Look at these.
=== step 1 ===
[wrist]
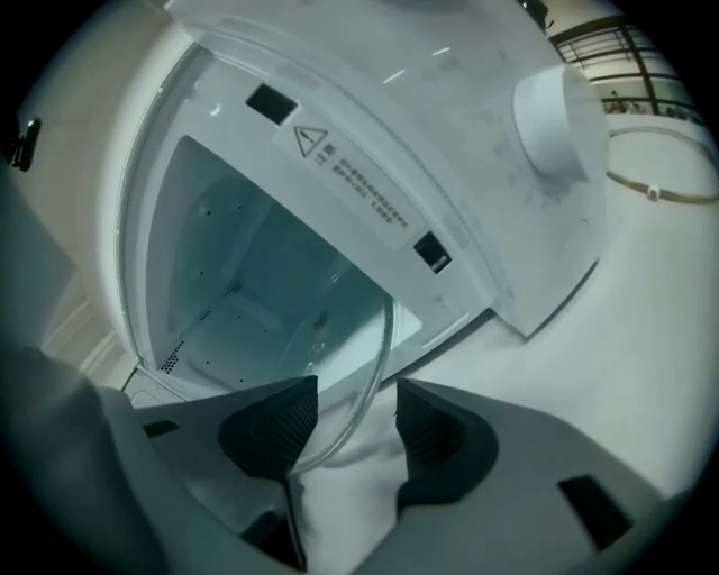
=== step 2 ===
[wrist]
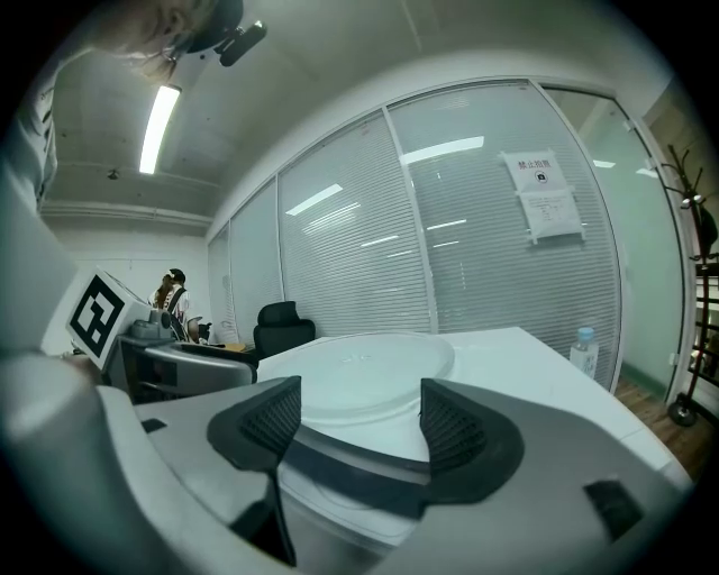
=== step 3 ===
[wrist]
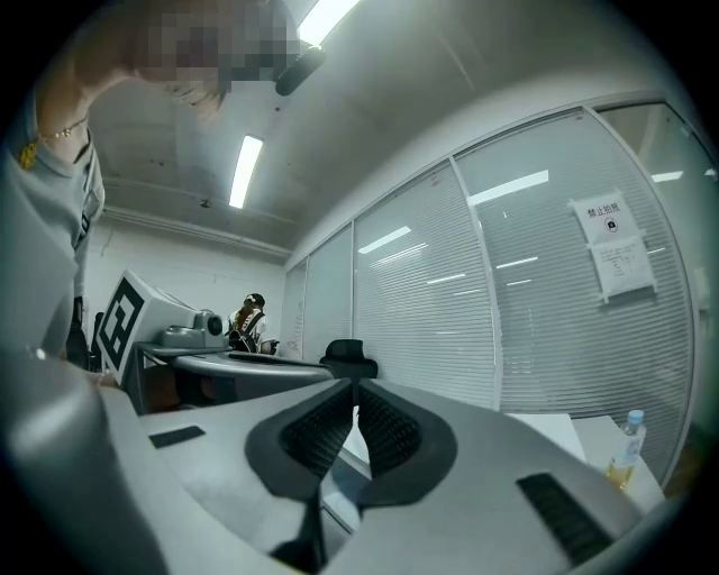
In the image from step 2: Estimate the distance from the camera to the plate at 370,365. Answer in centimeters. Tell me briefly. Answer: I'd say 22.6 centimeters.
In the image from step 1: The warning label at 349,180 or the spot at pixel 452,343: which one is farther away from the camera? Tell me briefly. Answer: I'd go with the spot at pixel 452,343.
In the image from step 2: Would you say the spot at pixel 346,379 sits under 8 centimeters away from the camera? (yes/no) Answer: No
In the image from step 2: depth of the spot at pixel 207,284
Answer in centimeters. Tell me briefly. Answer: Approximately 228.3 centimeters.
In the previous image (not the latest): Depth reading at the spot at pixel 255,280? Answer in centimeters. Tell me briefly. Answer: That's 149.3 centimeters.
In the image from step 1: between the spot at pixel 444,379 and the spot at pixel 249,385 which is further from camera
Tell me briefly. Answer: the spot at pixel 249,385
